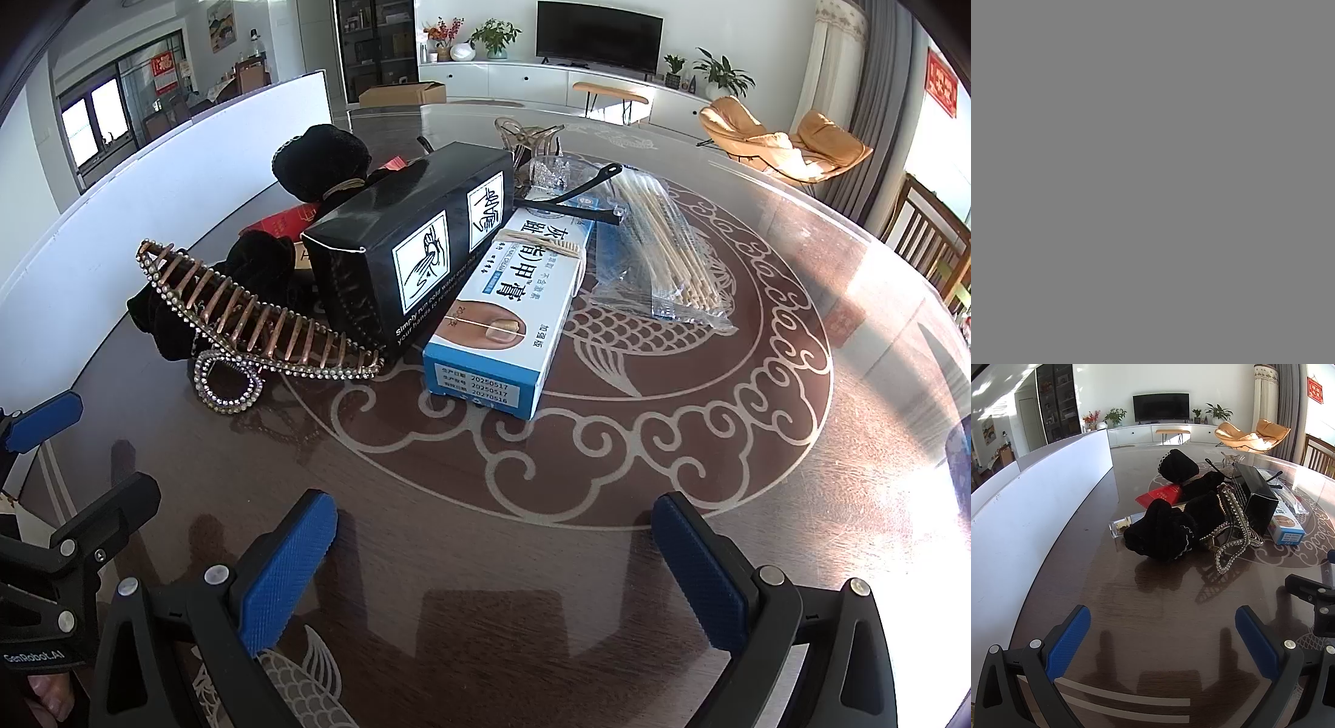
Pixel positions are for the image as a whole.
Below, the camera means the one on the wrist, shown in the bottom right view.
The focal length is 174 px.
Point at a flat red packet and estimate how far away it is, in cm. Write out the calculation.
Location: (1163, 494)
Edges: (1135, 499), (1181, 493)
Apparent size = √((1181 - 1135)² + (499 - 493)²) = 46 px
Real size ≈ 5.9 cm
Distance from the camera = focal length × real size / apparent size = 174 × 5.9 / 46 = 22.3 cm
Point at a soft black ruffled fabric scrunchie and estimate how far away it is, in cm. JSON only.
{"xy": [1163, 536], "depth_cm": 14.2}
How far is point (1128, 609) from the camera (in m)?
0.134
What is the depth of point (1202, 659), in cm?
10.4
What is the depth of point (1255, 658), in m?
0.071
